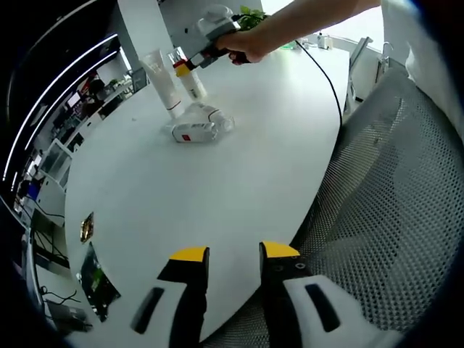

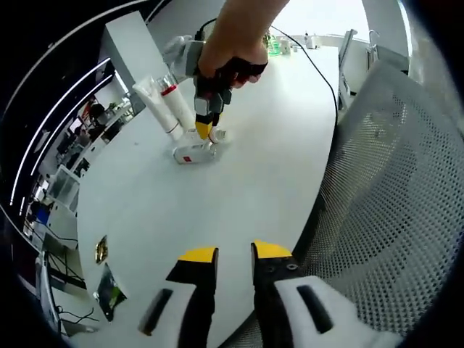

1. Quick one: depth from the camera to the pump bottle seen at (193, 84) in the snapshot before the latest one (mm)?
329 mm
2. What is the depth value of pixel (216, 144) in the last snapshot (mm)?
304 mm
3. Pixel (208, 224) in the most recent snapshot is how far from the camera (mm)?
199 mm
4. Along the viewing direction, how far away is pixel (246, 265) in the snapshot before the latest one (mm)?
139 mm
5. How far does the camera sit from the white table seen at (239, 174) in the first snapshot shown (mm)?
209 mm
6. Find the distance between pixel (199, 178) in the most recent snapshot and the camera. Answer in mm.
261 mm
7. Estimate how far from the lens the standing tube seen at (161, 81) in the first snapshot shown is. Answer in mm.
264 mm
